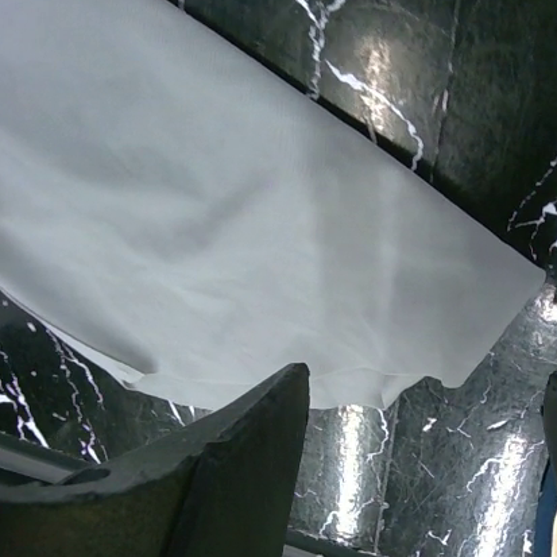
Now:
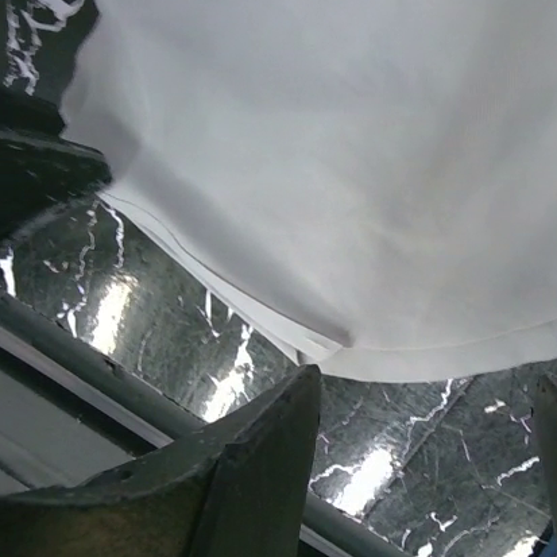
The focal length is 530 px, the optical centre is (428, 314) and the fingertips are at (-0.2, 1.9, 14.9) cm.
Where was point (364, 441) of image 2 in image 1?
[343, 485]
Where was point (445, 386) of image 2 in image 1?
[380, 418]
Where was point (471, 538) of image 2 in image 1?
[473, 545]
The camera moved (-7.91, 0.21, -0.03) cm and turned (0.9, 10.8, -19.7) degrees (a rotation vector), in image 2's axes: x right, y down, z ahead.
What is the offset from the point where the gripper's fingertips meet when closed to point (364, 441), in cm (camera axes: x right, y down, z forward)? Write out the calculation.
Same point in image 1: (343, 485)
Lens distortion: small
Corrected for the turn = (343, 485) rotated by (-0.9, -10.8, 19.7) degrees = (178, 446)
Parallax in x = 178 - 364 = -186 px
Pixels from centre = 178 - 428 = -250 px
Depth = (focal length * move right - pixels from centre * move ahead) / parallax = (530 * (-7.91) - (-250) * (-0.03)) / (-186) = (-4192.3 - 7.5) / (-186) = -4199.8 / (-186) = 22.6 cm
Right of the camera = (x - centre x) * depth / focal length = (364 - 428) * 22.6 / 530 = -2.7 cm
Down from the camera = (y - centre y) * depth / focal length = (441 - 314) * 22.6 / 530 = 5.4 cm
From the fingertips = (right, down, depth) - fingertips = (-2.7, 5.4, 22.6) - (-0.2, 1.9, 14.9) = (-2.5, 3.5, 7.7) cm
If I closed now, would that point be between the fingertips? no
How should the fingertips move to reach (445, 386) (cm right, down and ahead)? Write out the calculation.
Same point in image 1: (380, 418)
Lens distortion: small
Corrected for the turn = (380, 418) rotated by (-0.9, -10.8, 19.7) degrees = (242, 390)
Parallax in x = 242 - 445 = -203 px
Pixels from centre = 242 - 428 = -186 px
Depth = (focal length * move right - pixels from centre * move ahead) / parallax = (530 * (-7.91) - (-186) * (-0.03)) / (-203) = (-4192.3 - 5.58) / (-203) = -4197.88 / (-203) = 20.7 cm
Right of the camera = (x - centre x) * depth / focal length = (445 - 428) * 20.7 / 530 = 0.7 cm
Down from the camera = (y - centre y) * depth / focal length = (386 - 314) * 20.7 / 530 = 2.8 cm
From the fingertips = (right, down, depth) - fingertips = (0.7, 2.8, 20.7) - (-0.2, 1.9, 14.9) = (0.9, 0.9, 5.8) cm
If I closed now, would that point be between the fingertips? no
